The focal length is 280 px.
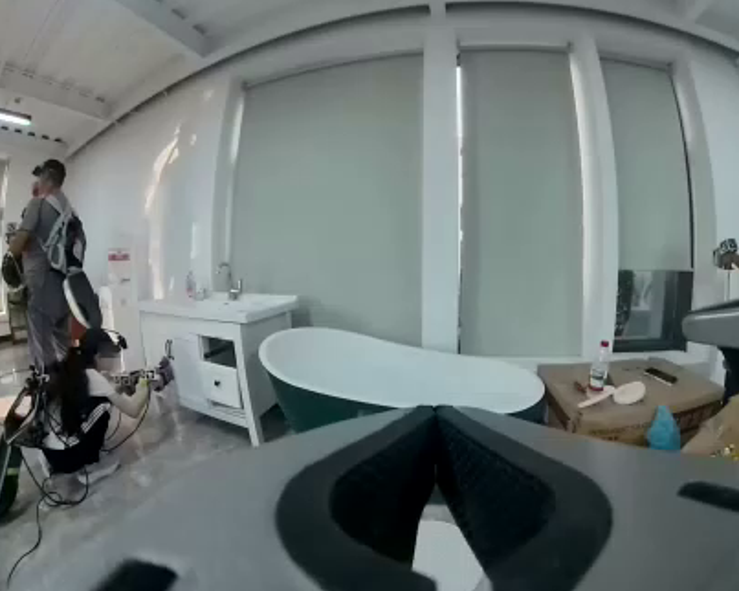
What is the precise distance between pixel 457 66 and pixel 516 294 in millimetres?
1541

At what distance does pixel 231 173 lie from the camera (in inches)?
81.91

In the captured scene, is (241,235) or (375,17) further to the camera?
(241,235)

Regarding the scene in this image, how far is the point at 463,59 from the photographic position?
4.678ft

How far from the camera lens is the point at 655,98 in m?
0.994

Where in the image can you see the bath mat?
(442, 557)

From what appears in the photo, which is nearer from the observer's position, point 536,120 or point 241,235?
point 536,120

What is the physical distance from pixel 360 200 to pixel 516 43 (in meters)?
1.555

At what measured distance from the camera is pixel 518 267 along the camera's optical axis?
59.19 inches

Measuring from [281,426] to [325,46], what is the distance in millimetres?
2625

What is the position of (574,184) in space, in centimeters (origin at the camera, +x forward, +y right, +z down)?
(131.4, 123.9, -68.3)

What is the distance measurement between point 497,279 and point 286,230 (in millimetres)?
1480

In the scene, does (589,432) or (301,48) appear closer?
(589,432)

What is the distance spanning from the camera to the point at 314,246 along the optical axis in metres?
1.908

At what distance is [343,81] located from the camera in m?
1.705

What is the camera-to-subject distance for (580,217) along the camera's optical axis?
4.369 ft

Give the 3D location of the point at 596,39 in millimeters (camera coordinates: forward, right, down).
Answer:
(990, 1421, -1728)

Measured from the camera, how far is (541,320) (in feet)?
4.897
